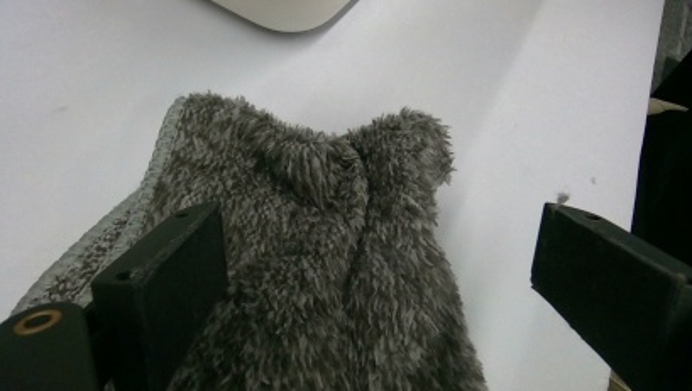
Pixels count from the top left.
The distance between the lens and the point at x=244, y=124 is 13 centimeters.
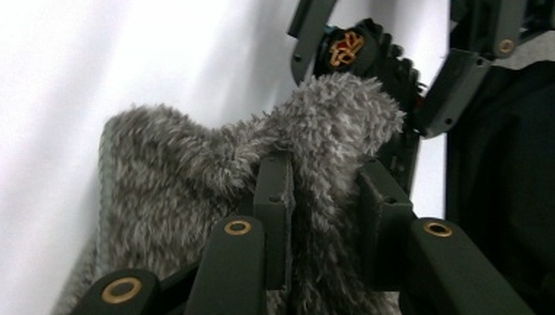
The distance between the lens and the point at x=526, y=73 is 35 centimeters.
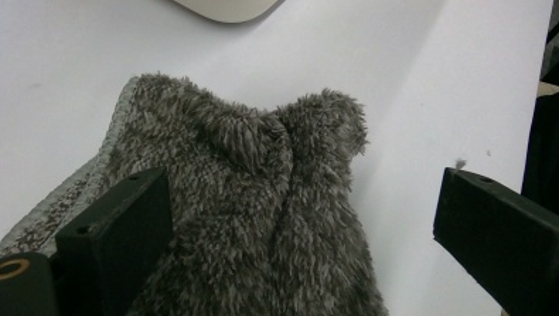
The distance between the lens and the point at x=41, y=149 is 15 centimeters.
